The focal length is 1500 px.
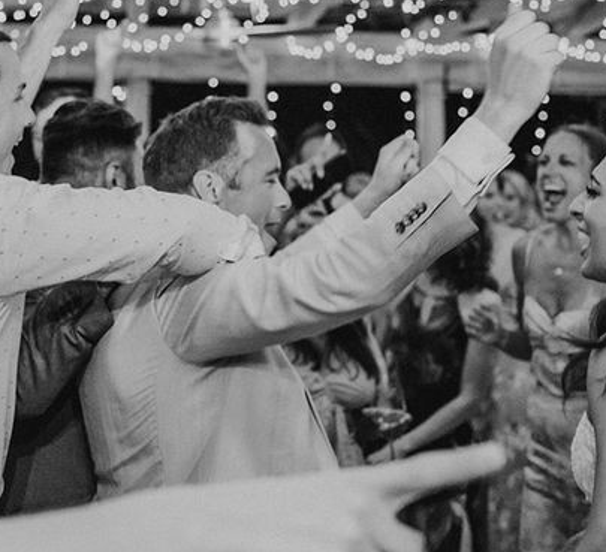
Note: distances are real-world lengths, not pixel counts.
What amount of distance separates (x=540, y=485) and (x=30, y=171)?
4.52 ft

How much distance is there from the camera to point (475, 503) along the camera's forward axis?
4.72 metres

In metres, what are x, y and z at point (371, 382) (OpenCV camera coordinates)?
(0.18, 0.28, 3.98)

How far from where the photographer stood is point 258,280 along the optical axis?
1899 mm

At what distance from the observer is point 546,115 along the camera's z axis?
12263 mm

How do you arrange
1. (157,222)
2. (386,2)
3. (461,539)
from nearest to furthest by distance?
(157,222) < (461,539) < (386,2)

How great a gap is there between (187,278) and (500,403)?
2344 mm

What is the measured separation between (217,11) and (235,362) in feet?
26.1

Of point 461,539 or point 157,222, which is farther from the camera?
point 461,539

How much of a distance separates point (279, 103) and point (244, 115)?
394 inches

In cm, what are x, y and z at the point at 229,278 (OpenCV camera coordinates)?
(-9, 0, 193)

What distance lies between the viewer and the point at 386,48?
435 inches

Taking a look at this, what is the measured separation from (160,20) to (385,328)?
580 cm

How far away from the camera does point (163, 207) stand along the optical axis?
192 centimetres

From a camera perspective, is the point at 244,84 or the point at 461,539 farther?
the point at 244,84

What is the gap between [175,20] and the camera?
10.8 meters

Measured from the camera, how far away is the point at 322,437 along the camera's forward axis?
219 centimetres

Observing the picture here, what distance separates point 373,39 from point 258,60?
638cm

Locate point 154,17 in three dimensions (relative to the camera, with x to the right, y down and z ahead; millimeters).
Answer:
(-1035, -1811, 10535)

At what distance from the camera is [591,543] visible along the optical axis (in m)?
1.84

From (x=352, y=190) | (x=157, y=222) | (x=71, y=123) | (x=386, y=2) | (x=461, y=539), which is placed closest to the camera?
(x=157, y=222)

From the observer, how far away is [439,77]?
11467 millimetres

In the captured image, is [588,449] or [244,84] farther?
[244,84]
